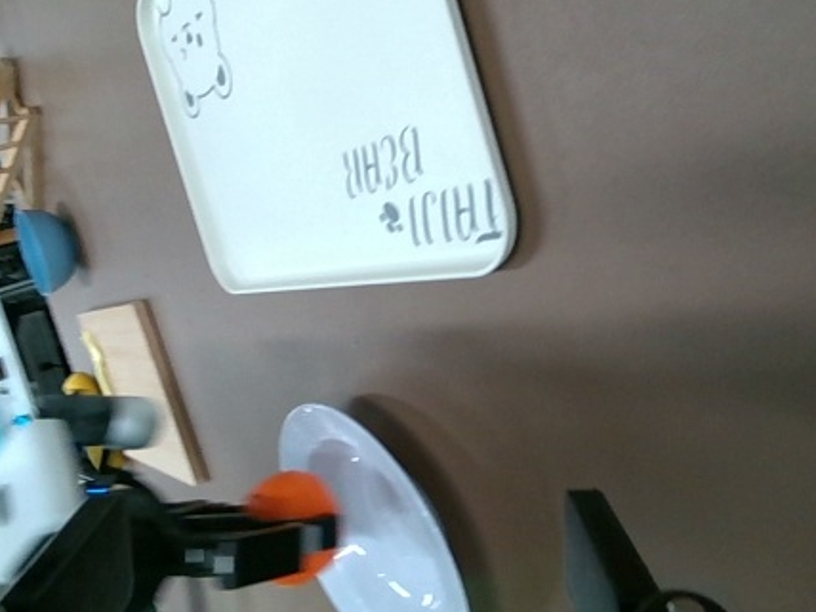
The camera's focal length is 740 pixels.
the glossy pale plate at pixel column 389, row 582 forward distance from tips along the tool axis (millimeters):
368
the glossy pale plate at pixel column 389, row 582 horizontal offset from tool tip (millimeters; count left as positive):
-9
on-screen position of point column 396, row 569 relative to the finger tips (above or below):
below
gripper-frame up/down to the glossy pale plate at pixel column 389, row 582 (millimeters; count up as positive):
-250
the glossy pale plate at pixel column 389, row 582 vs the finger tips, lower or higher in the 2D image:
lower
